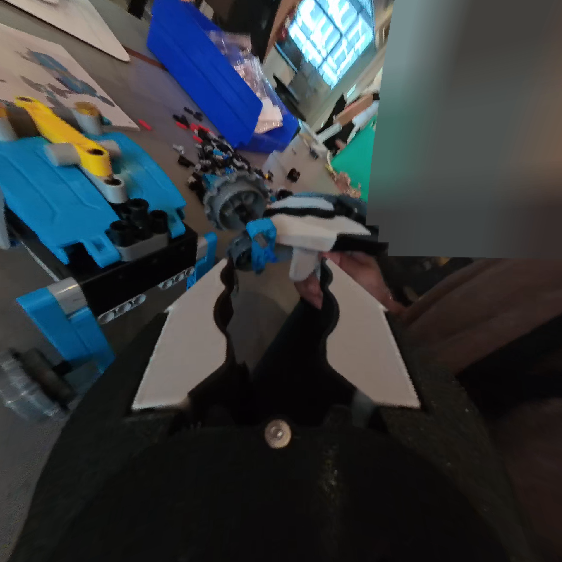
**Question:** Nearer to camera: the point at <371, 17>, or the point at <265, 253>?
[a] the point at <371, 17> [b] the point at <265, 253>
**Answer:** b

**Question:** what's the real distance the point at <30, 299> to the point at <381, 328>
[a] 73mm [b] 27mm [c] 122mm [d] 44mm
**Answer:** c

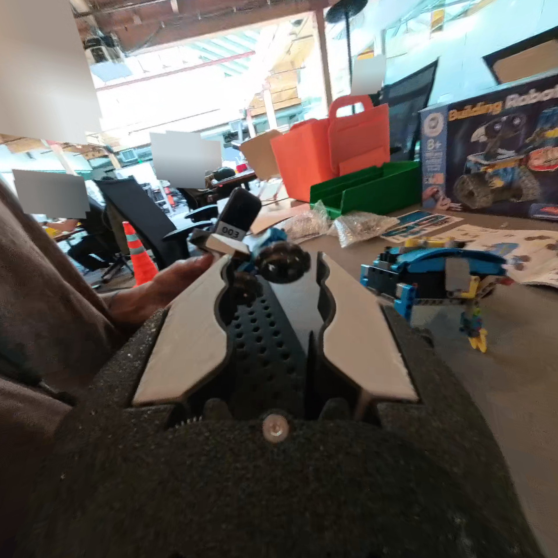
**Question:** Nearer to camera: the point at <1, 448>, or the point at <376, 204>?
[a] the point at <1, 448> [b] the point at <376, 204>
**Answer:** a

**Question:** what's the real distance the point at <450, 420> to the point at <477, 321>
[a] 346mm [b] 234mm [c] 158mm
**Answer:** b

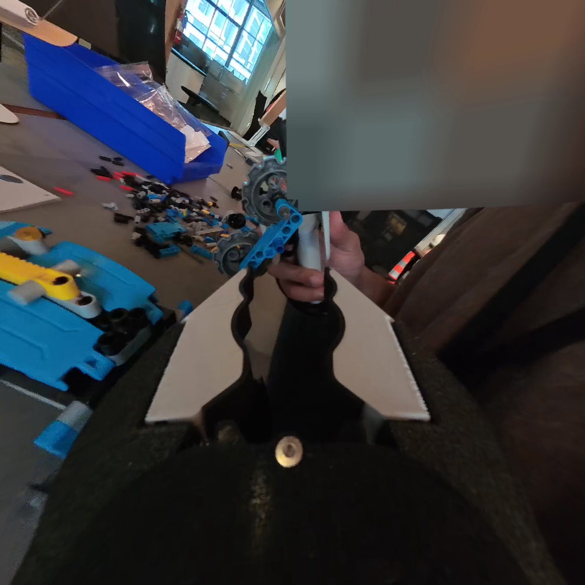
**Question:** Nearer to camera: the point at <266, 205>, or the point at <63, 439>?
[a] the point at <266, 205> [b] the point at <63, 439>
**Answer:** b

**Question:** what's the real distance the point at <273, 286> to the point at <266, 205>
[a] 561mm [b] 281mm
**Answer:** b

